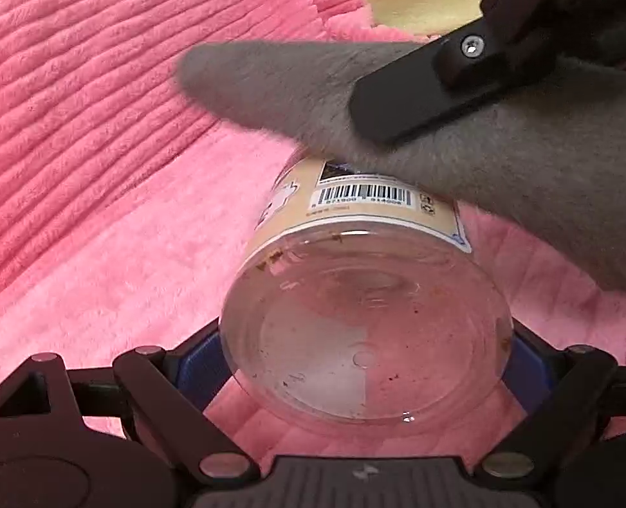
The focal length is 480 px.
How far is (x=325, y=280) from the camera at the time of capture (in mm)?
119

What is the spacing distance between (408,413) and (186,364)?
0.06 meters

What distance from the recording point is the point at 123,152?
0.38 metres

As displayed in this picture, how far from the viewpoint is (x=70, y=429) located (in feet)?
0.23

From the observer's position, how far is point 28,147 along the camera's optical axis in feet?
1.03

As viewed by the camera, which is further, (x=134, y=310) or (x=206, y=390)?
(x=134, y=310)

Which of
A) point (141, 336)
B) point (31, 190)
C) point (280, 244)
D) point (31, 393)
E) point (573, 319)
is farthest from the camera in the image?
point (31, 190)

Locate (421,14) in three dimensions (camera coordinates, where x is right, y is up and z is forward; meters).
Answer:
(0.126, 0.292, 0.539)

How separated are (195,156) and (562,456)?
0.41 m

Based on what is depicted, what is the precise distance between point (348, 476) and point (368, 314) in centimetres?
6.1

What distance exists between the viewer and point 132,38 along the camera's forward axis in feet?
1.24

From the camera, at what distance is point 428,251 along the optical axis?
11.3 centimetres

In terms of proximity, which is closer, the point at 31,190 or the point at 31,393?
the point at 31,393

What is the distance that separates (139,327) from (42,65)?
0.23m

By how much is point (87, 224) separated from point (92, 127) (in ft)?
0.25

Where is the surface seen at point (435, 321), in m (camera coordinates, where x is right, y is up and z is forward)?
(0.030, -0.017, 0.120)

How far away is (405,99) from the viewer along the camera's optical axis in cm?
12.3

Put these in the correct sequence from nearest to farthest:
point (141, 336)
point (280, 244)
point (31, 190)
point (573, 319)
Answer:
point (280, 244)
point (573, 319)
point (141, 336)
point (31, 190)

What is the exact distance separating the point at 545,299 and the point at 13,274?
0.34 m

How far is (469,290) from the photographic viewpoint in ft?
0.38

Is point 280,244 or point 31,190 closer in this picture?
point 280,244

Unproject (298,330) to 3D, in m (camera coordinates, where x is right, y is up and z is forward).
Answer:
(-0.004, -0.019, 0.125)

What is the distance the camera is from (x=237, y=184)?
35.4 cm
